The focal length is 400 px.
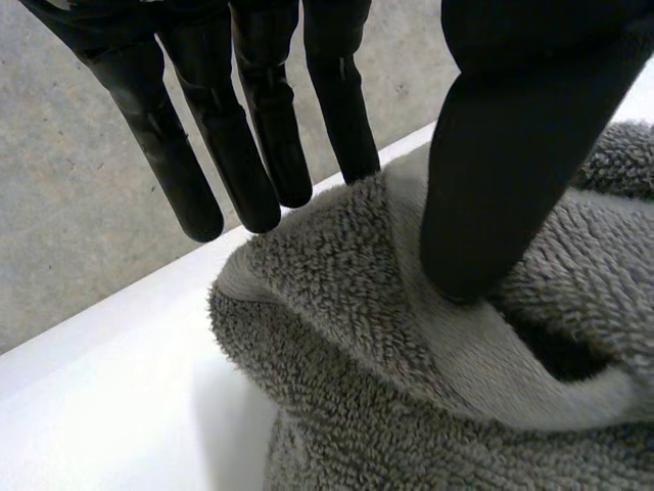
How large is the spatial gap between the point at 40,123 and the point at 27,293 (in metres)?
0.207

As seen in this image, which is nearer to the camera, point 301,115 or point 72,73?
point 72,73

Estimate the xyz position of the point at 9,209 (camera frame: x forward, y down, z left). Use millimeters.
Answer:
(468, -47, 375)

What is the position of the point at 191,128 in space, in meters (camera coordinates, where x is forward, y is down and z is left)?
(0.533, -0.161, 0.182)

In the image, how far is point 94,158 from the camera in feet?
1.621

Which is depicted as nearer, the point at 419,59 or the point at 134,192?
the point at 134,192

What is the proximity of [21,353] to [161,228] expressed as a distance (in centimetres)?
21.5

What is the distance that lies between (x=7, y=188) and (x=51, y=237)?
7.1 centimetres

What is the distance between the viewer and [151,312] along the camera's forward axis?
41.1 centimetres

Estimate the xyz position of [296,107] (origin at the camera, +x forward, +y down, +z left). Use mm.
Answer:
(592, -208, 46)

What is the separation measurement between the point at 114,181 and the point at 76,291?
5.93 inches

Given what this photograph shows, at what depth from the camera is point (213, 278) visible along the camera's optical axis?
430 mm

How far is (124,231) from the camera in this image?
526 millimetres

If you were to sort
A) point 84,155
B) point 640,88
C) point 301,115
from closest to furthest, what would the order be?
point 640,88
point 84,155
point 301,115

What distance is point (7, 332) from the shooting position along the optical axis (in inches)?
19.36

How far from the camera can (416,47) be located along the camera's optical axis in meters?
0.657

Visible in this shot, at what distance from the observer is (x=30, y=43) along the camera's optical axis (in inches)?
17.49

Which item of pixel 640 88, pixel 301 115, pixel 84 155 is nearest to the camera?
pixel 640 88

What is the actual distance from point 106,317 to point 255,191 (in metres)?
0.411

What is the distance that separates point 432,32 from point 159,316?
610mm

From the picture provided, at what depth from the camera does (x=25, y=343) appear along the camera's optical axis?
498 mm

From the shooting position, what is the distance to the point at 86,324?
464 mm

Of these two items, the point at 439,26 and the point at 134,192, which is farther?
the point at 439,26
